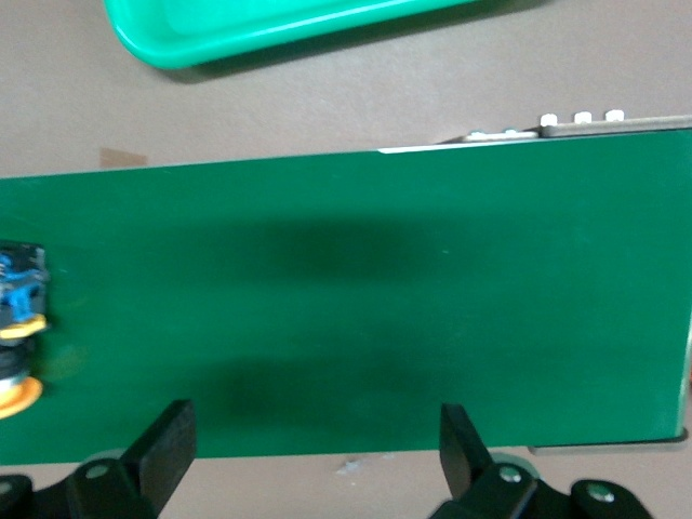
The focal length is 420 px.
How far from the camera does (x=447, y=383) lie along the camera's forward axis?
0.203 m

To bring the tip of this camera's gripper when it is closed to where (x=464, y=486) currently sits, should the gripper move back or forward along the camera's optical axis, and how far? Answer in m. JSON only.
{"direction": "back", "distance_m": 0.047}

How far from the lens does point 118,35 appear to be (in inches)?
8.43

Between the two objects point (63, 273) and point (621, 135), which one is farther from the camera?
point (63, 273)

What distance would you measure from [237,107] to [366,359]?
16.1cm

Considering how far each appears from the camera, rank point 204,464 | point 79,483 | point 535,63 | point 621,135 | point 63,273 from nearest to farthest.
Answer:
1. point 79,483
2. point 621,135
3. point 63,273
4. point 535,63
5. point 204,464

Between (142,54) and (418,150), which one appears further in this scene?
(142,54)

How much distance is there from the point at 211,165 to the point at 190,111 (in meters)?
0.085

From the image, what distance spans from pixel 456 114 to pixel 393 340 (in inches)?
5.32

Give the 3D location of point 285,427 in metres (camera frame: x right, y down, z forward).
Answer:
(-0.032, 0.084, 0.210)

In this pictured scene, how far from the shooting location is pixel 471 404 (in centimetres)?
20.5

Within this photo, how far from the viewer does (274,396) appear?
0.206 meters

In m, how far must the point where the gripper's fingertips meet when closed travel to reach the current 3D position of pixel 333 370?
0.040

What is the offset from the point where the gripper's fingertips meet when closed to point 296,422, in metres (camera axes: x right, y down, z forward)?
(-0.015, 0.021, 0.045)

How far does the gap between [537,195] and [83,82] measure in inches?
10.17

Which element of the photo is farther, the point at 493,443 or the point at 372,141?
the point at 372,141

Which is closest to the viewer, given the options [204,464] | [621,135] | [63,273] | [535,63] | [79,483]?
[79,483]

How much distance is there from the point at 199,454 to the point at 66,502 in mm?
125

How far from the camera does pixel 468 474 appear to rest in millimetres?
114

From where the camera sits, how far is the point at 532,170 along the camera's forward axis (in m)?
0.179

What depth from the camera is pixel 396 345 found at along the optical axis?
0.653 feet

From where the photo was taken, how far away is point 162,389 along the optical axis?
0.208 metres

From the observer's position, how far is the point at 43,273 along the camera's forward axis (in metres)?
0.194

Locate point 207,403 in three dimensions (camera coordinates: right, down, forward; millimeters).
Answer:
(-71, 71, 208)

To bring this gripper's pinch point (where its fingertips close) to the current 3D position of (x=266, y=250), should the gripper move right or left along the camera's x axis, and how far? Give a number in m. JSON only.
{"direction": "left", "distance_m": 0.027}

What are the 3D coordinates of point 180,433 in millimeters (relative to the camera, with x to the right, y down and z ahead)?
(-56, 57, 137)

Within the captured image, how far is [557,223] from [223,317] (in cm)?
15.9
